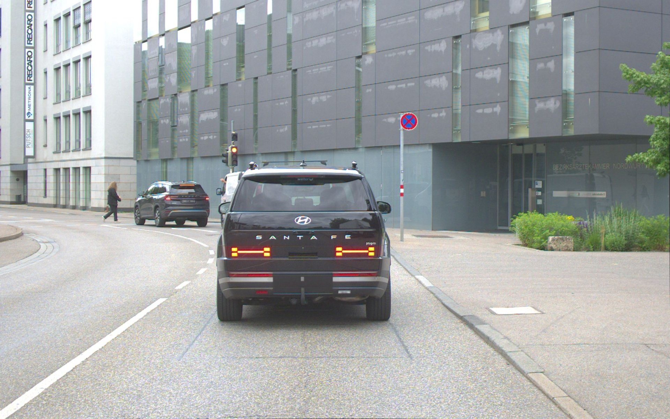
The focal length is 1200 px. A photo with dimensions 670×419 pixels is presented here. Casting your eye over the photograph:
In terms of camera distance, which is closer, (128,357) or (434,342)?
(128,357)

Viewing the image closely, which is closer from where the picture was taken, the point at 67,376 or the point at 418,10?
the point at 67,376

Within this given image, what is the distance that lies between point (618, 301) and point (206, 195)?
28.8m

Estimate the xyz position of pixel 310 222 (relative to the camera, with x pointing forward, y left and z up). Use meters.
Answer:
(11.86, 0.22, -0.17)

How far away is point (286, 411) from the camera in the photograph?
7.97 m

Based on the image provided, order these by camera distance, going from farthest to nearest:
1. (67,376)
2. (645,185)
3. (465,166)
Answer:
(465,166) → (645,185) → (67,376)

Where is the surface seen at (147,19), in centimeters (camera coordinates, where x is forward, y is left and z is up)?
(7293, 1129, 1129)

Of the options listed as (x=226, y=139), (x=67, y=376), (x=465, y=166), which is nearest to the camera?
(x=67, y=376)

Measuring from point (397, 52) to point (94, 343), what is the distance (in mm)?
29988

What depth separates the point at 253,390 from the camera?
29.1 feet

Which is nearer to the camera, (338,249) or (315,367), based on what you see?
(315,367)

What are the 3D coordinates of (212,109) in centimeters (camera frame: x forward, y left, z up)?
(5682, 573, 453)

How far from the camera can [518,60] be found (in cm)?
3384

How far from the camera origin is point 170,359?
10.4 meters

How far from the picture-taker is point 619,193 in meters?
34.8

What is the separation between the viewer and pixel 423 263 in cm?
2226

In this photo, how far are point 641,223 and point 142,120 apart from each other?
49.4m

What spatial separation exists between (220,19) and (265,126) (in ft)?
26.3

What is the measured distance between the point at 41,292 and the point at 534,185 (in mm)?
23128

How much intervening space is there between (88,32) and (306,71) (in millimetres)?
35995

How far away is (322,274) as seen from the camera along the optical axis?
11.9m

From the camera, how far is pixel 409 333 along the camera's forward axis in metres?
12.2

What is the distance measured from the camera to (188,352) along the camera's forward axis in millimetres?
10776
